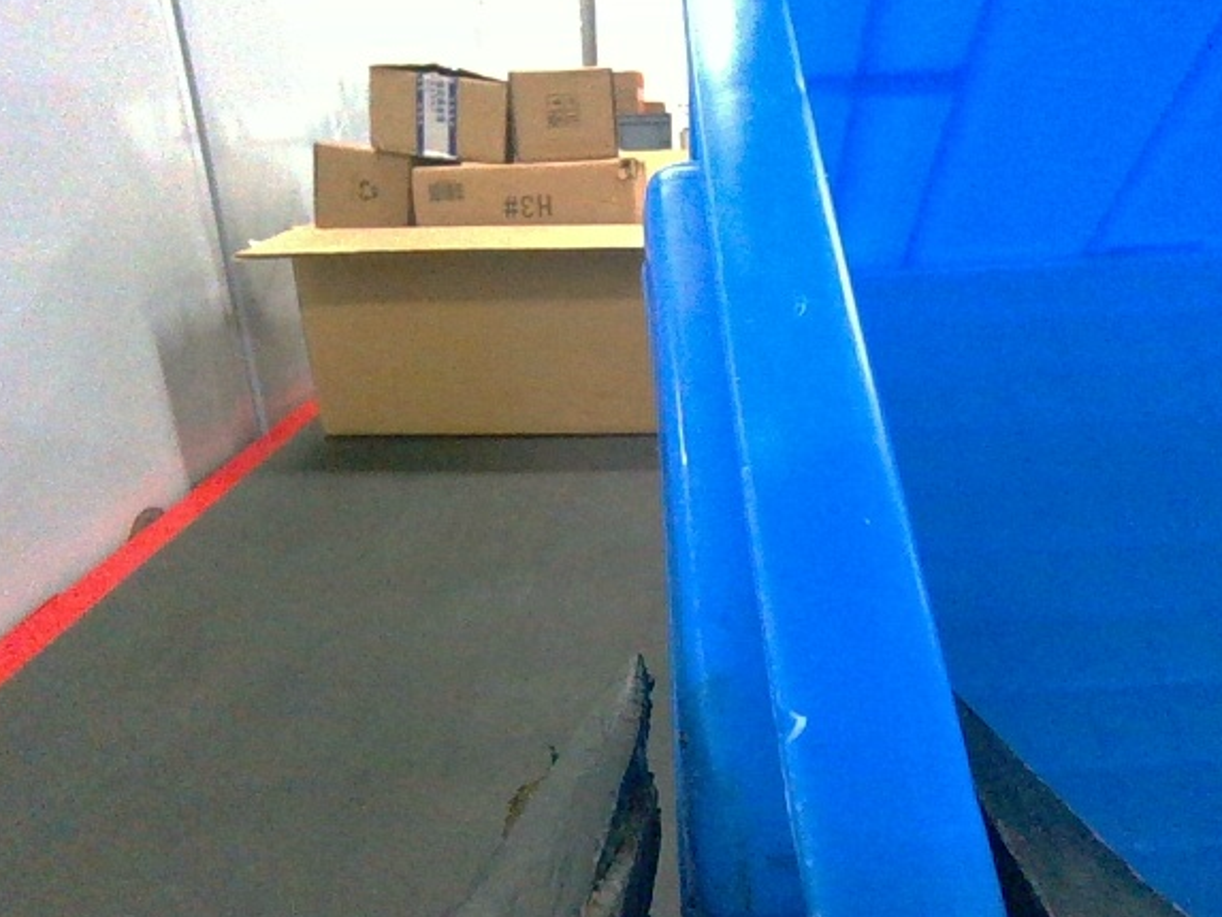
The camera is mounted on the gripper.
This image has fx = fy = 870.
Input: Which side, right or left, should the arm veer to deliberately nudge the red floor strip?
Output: left
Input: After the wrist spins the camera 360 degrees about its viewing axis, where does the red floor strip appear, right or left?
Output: left
